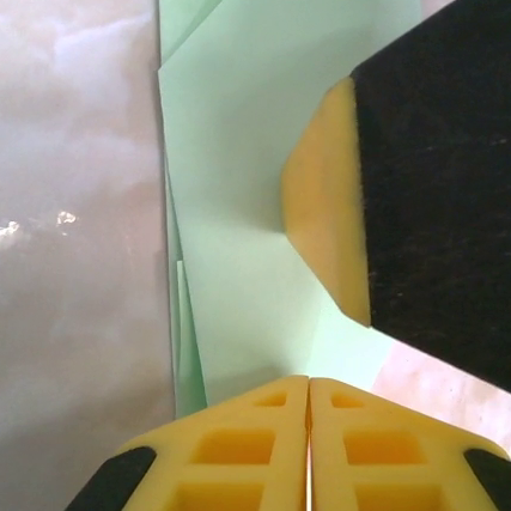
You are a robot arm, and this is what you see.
What tool-frame translation puts the tip on the pale green paper at 244,85?
[A] left: 1 inch, then down: 2 inches, then forward: 2 inches
[B] left: 1 inch, then up: 2 inches, then forward: 2 inches
B
